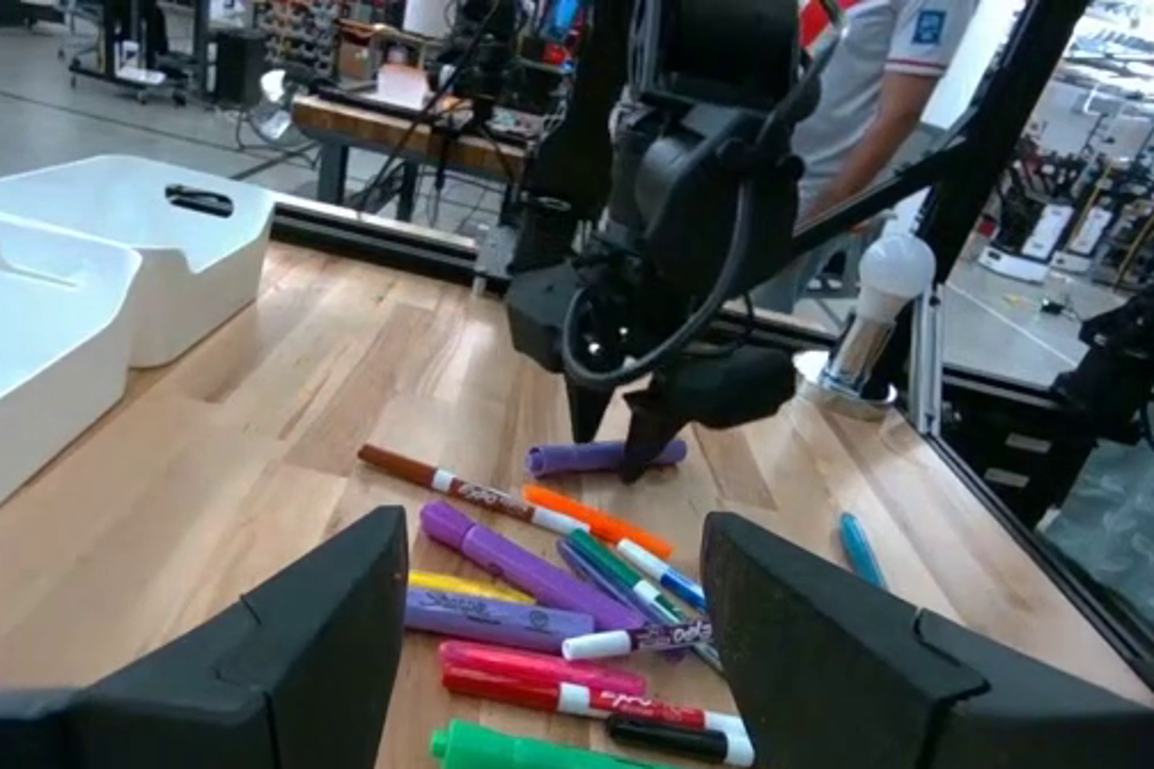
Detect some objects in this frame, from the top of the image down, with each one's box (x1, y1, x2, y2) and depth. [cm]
- brown marker: [358, 443, 590, 535], 41.6 cm
- orange marker: [523, 484, 675, 558], 41.0 cm
- green marker: [569, 530, 686, 622], 38.8 cm
- blue pen: [557, 537, 723, 673], 35.3 cm
- pink highlighter: [438, 640, 647, 696], 29.4 cm
- red marker: [443, 668, 748, 737], 28.9 cm
- black marker: [606, 714, 755, 767], 28.1 cm

